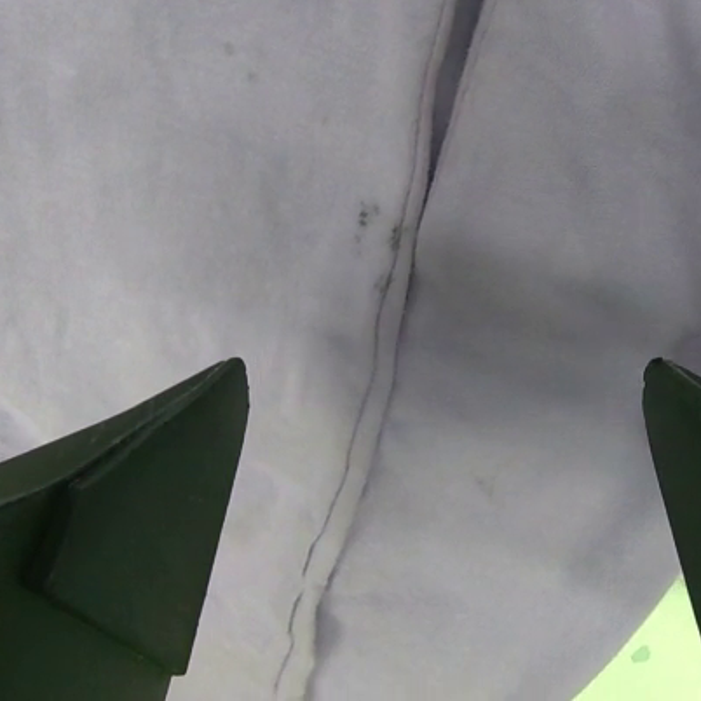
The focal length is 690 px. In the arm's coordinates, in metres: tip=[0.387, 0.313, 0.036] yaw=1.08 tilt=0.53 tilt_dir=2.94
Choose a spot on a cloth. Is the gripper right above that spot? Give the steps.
Cloth: at (159, 86)
Going straight down, the gripper lands at: (460, 331)
Gap right in the picture: about -0.070 m
Gap up in the picture: about 0.059 m
Picture right, in the arm's axes = (cos(yaw), sin(yaw)) = (cos(1.08), sin(1.08)) = (0.471, 0.882)
Picture up, in the arm's axes = (-sin(yaw), cos(yaw)) = (-0.882, 0.471)
Move = gap right * picture right + gap up * picture up = -0.070 * (0.471, 0.882) + 0.059 * (-0.882, 0.471) = (-0.085, -0.034) m
Target = tip + move = (0.387, 0.313) + (-0.085, -0.034) = (0.302, 0.279) m
Distance to move = sqrt((-0.085)^2 + (-0.034)^2) = 0.092 m
Lined up (within 0.02 m)? 0.092 >= 0.02, so no
